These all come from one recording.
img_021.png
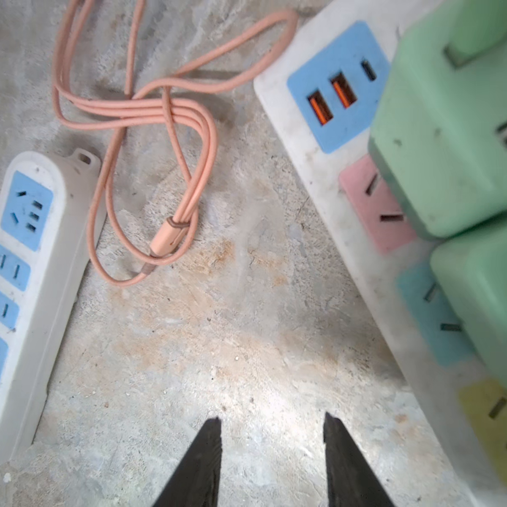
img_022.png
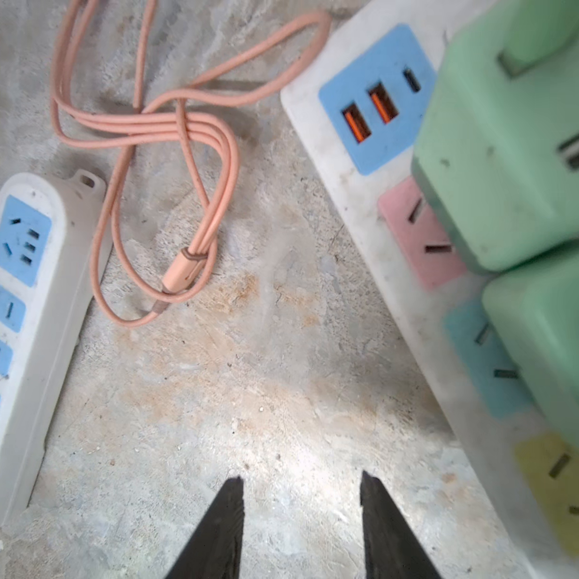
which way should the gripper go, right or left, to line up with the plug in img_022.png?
right

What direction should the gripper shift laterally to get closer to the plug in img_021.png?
right

